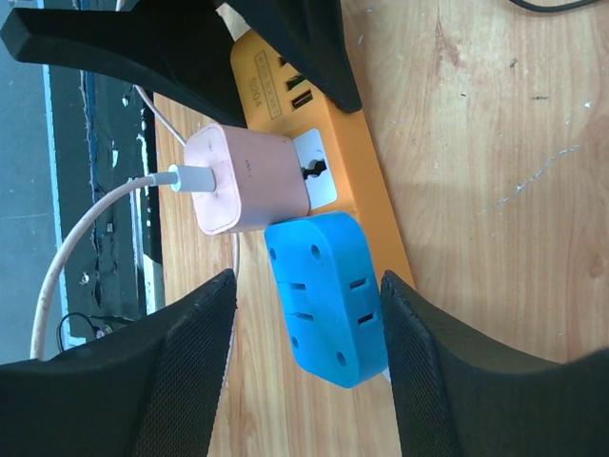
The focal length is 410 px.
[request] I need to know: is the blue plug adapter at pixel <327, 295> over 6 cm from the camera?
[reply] Yes
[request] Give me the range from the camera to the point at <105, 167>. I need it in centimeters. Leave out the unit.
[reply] 32.8
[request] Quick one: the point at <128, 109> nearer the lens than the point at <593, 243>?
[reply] No
